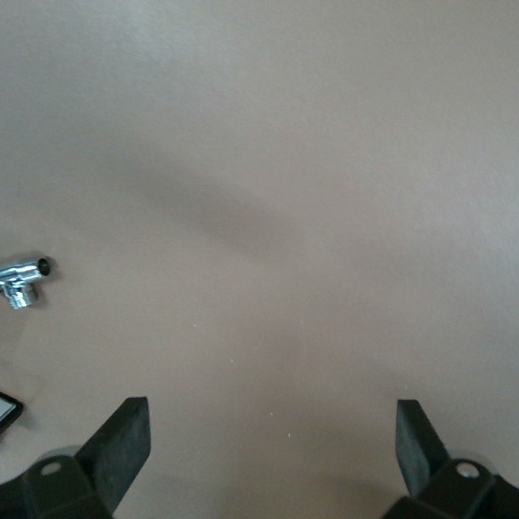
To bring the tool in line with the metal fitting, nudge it left.
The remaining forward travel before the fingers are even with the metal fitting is 16.2 cm.
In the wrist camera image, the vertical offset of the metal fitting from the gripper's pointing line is 3.5 cm up.
